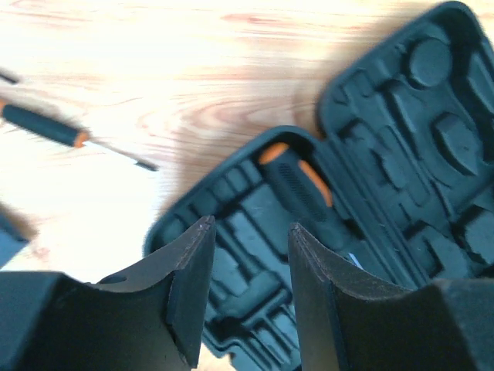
end effector tip to the orange-black handle at 298,185 distance ... 6.7 cm
the black-handled screwdriver at 46,127 side relative to gripper (left/right) ... left
the black-handled screwdriver at 46,127 axial distance ahead of gripper ... 6.2 cm
